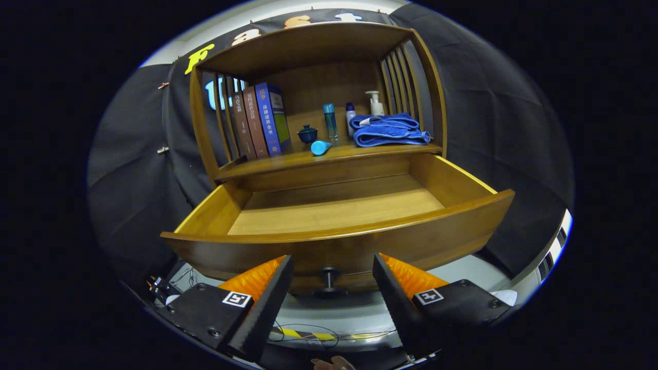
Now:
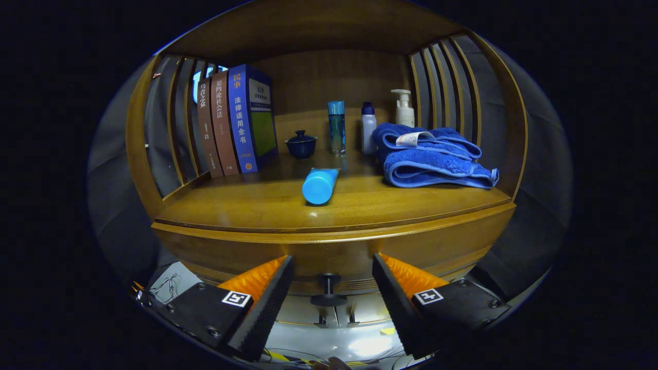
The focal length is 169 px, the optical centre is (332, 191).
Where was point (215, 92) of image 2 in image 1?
[247, 101]
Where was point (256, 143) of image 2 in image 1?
[279, 134]
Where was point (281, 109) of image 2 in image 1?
[291, 111]
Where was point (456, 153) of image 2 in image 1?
[395, 125]
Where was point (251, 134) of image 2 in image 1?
[276, 128]
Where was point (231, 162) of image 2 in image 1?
[262, 147]
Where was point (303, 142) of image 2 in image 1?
[308, 132]
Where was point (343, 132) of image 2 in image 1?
[335, 124]
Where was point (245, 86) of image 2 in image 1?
[269, 97]
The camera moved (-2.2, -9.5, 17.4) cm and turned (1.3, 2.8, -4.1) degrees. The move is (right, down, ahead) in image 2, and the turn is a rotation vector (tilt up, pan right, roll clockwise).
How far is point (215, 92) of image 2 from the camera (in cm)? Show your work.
Same point in image 1: (247, 101)
Lens distortion: too large to triangulate
Depth by eye ~ 21.5 cm
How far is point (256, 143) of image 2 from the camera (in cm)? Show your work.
Same point in image 1: (279, 134)
Lens distortion: too large to triangulate
Depth by eye ~ 30.0 cm
